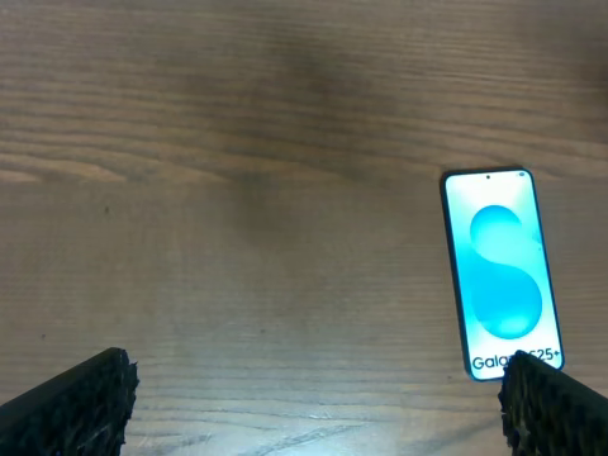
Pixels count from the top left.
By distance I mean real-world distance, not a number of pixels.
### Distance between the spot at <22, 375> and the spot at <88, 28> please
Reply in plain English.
The distance is about 260 mm.

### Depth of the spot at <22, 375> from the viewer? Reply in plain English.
It's 284 mm away.

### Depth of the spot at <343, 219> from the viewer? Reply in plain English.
Roughly 314 mm.

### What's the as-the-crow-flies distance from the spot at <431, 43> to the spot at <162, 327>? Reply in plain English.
My estimate is 311 mm.

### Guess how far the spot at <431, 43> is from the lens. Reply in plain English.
Estimated at 343 mm.

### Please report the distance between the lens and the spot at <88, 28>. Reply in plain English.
I'd say 326 mm.

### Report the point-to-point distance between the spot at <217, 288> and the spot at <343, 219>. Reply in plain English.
Just about 106 mm.

